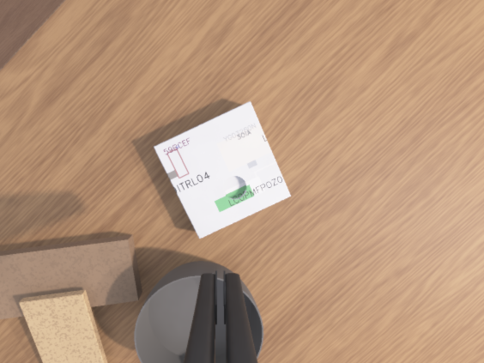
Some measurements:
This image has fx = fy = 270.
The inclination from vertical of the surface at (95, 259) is 90 degrees.
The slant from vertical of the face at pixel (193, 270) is 3 degrees.
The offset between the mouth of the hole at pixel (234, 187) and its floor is 0.5 cm.
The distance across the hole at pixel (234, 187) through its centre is 1.8 cm.
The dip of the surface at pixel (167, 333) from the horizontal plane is 0 degrees.
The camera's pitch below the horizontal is 81 degrees.
